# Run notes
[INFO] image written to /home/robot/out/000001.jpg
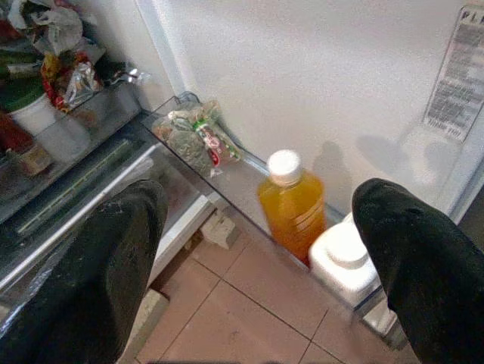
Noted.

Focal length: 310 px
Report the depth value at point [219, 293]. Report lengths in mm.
872
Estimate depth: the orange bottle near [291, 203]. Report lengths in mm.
296
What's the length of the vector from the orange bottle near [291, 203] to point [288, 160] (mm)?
44
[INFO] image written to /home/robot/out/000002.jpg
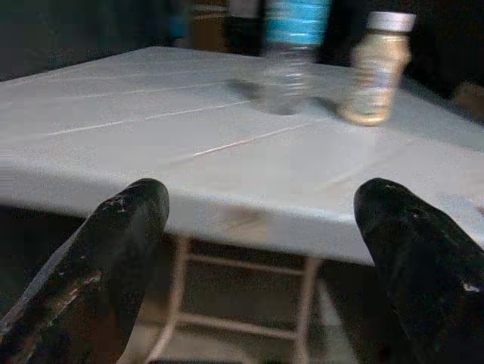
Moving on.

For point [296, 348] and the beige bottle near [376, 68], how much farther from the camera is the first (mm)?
492
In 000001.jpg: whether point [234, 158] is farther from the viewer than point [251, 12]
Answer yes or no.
Yes.
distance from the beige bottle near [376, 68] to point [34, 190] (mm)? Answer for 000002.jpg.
365
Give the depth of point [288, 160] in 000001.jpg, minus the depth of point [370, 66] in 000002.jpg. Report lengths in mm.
-87
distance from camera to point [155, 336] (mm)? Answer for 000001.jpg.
833
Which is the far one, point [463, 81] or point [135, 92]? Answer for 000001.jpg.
point [135, 92]
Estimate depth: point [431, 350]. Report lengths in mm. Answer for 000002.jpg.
65
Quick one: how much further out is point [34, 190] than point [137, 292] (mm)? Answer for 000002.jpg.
165
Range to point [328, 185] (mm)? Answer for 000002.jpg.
243
